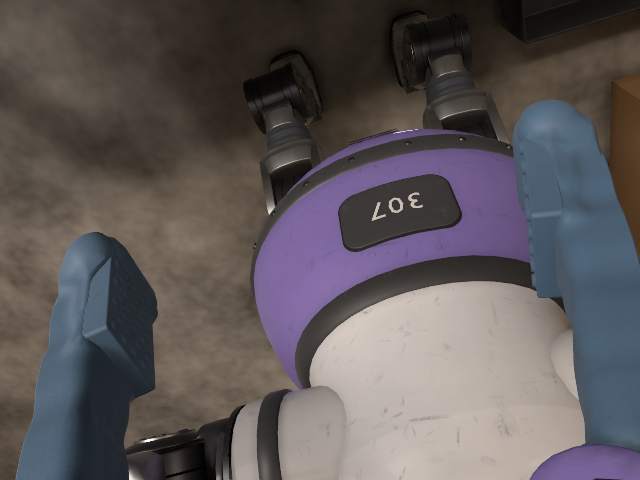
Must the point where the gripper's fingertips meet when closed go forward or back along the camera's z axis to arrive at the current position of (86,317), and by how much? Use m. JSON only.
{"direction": "back", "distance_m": 0.026}

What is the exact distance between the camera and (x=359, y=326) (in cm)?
44.3

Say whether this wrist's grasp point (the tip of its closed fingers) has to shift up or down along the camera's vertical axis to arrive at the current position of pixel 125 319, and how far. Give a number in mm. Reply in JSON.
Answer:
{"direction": "down", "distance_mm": 25}

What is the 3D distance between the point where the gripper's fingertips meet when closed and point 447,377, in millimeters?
274

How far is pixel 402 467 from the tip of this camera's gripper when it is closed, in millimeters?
269

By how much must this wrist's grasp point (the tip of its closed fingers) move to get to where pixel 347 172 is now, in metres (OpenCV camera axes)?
(0.032, -0.069, 0.440)

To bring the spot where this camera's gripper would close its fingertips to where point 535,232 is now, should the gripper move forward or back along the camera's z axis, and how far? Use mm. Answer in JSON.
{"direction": "back", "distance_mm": 41}

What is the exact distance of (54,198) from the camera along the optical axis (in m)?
1.616

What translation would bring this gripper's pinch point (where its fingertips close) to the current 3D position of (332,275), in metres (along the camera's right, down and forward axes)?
(0.013, 0.041, 0.353)

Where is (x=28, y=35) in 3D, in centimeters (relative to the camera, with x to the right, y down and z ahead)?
(-76.2, -53.5, 133.8)

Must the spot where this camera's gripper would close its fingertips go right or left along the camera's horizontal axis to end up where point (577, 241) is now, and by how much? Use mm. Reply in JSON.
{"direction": "right", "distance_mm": 44}

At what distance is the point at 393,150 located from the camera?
56.8 cm

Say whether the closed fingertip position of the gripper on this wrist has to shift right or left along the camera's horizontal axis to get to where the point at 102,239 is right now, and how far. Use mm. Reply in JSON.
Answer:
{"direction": "left", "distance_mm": 54}

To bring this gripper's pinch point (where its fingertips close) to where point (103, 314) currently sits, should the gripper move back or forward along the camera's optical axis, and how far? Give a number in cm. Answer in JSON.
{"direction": "back", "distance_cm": 2.7}

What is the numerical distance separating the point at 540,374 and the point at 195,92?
129.0 cm

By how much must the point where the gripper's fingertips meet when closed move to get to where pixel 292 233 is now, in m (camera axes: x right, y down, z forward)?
(-0.030, 0.000, 0.431)

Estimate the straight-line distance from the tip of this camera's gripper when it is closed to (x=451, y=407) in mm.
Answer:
266

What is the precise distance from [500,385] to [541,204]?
0.977 ft

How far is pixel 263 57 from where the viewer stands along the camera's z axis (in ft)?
4.552

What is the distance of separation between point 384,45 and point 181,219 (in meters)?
0.831
